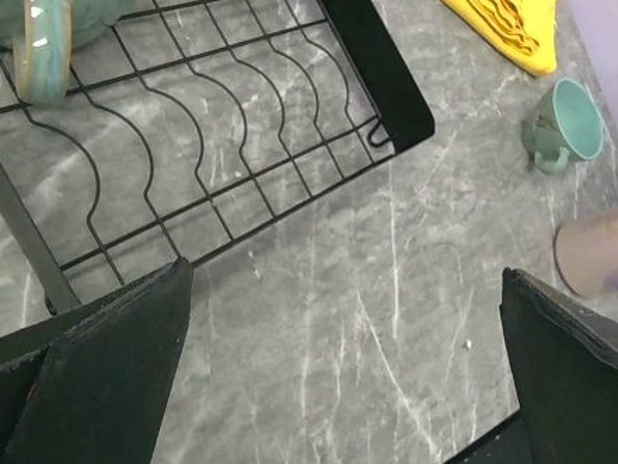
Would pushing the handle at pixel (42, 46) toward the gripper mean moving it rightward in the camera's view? yes
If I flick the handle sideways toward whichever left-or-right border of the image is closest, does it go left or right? left
